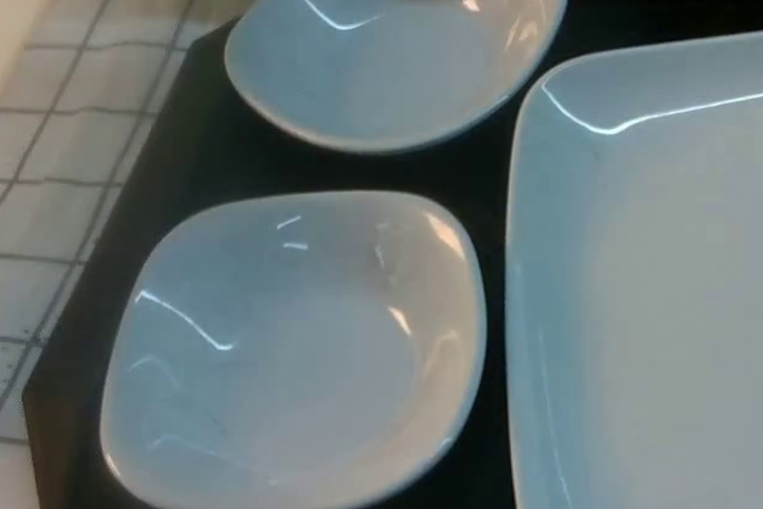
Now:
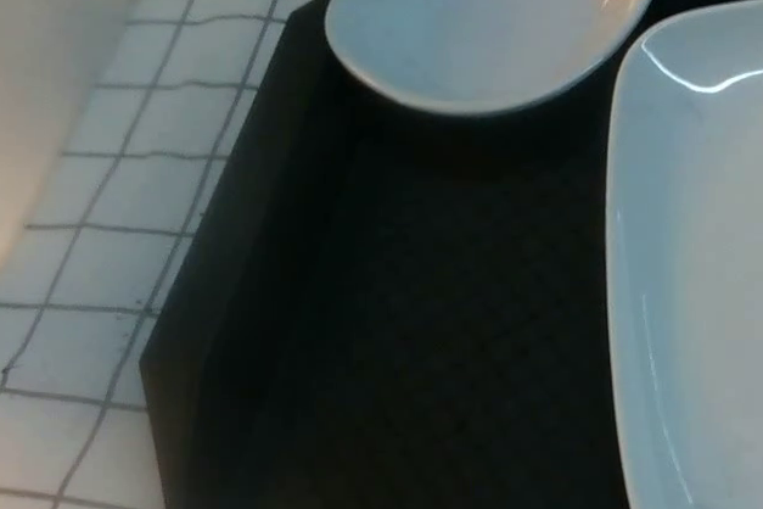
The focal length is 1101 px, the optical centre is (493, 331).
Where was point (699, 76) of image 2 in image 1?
[598, 117]
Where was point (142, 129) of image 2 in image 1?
[38, 155]
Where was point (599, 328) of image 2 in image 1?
[497, 364]
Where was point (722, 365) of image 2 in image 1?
[617, 403]
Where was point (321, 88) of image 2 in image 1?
[221, 119]
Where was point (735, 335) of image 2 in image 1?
[630, 373]
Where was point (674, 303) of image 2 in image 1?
[572, 341]
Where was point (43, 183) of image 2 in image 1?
out of view
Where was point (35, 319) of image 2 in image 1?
out of view
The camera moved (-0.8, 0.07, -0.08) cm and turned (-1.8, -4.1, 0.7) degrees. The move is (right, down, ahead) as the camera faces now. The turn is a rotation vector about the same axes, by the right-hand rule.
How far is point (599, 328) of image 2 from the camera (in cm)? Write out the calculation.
In image 1: (497, 364)
Lens distortion: small
Corrected for the turn = (497, 364) rotated by (1.8, 4.1, -0.7) degrees = (576, 329)
Shift in x = 576 - 599 = -23 px
Pixels from centre = 576 - 493 = 83 px
Depth = (focal length * move right - pixels from centre * move ahead) / shift = (1101 * (-0.8) - 83 * (-0.08)) / (-23) = (-880.8 - (-6.64)) / (-23) = -874.16 / (-23) = 38.0 cm
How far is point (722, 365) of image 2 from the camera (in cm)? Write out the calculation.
In image 1: (617, 403)
Lens distortion: small
Corrected for the turn = (617, 403) rotated by (1.8, 4.1, -0.7) degrees = (698, 367)
Shift in x = 698 - 722 = -24 px
Pixels from centre = 698 - 493 = 205 px
Depth = (focal length * move right - pixels from centre * move ahead) / shift = (1101 * (-0.8) - 205 * (-0.08)) / (-24) = (-880.8 - (-16.4)) / (-24) = -864.4 / (-24) = 36.0 cm
